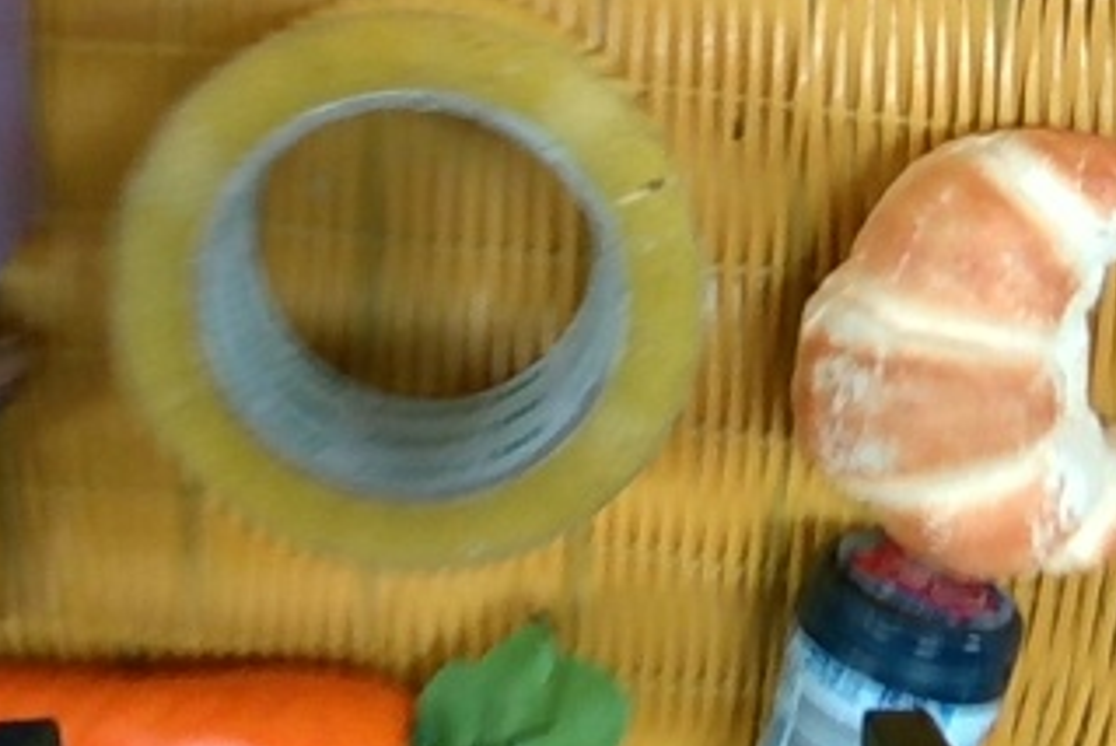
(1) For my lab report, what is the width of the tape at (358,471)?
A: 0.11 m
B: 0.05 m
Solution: A
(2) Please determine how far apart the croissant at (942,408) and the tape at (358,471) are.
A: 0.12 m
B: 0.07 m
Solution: A
